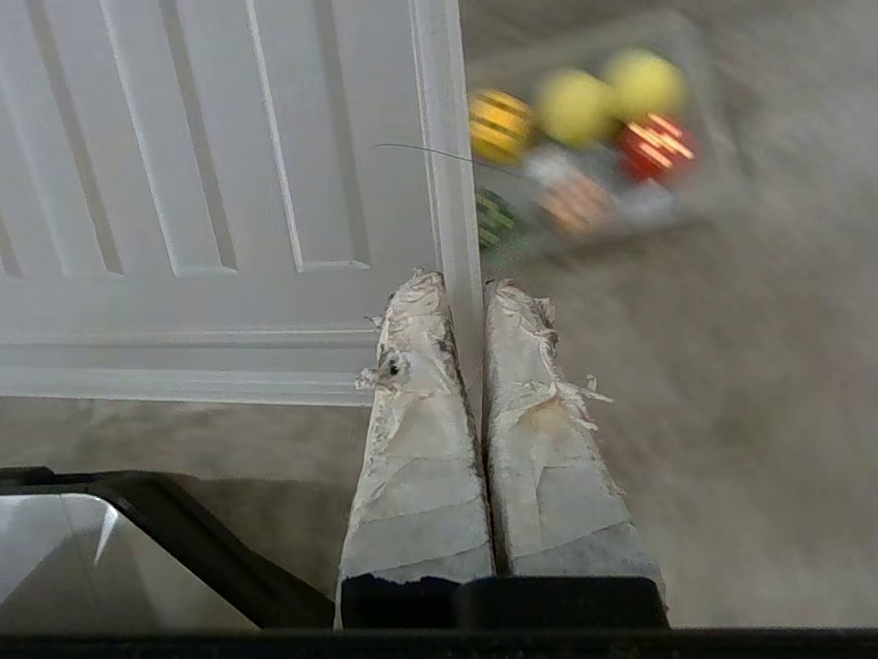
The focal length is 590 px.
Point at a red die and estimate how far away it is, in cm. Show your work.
Pixel: (653, 143)
Edges: (640, 121), (665, 177)
Span in the image = sqrt((665 - 640)**2 + (177 - 121)**2) = 61 px
Actual span ~ 5.8 cm
Depth = focal length * actual span / span in the image = 590 * 5.8 / 61 = 56.1 cm
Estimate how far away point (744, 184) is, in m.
0.60
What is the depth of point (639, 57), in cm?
54.8
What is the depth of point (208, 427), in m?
0.63
